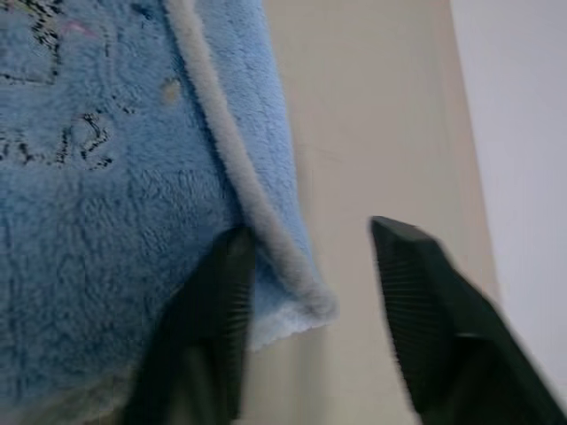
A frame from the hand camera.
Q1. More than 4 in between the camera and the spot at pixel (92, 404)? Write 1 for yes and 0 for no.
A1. 0

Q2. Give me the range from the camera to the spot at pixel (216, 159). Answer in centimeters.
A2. It's 9.1 cm away.

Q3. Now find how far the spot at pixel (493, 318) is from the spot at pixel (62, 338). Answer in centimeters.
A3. approx 7.9 cm

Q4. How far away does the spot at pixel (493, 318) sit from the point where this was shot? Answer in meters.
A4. It's roughly 0.063 m from the lens.

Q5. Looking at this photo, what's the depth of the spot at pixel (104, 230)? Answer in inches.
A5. Maybe 2.8 in.

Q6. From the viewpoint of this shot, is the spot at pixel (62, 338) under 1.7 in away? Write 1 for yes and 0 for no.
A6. 0

